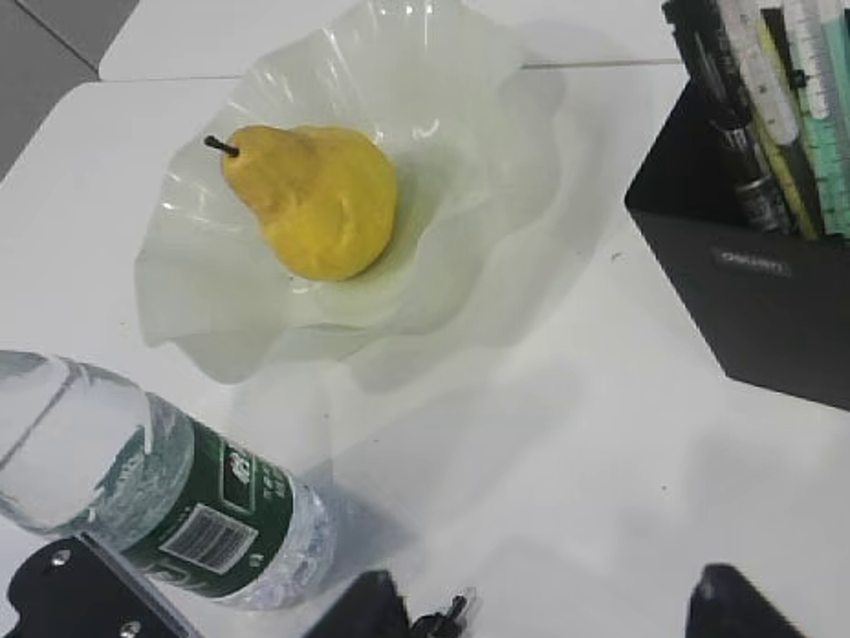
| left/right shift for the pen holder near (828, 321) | 3.3 in to the right |
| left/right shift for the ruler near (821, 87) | 3.2 in to the right |
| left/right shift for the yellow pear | 3.7 in to the left |
